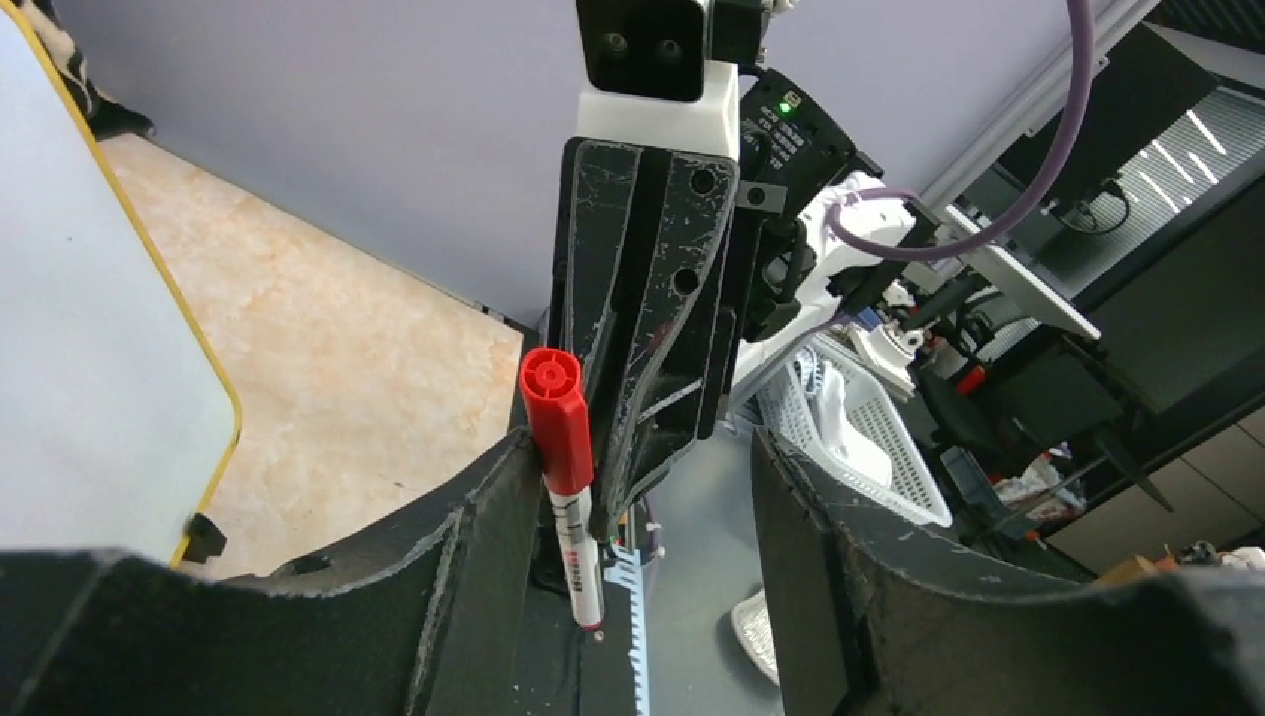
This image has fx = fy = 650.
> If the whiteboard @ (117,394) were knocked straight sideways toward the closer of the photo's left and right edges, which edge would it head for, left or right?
left
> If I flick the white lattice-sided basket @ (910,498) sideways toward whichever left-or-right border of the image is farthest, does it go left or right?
left
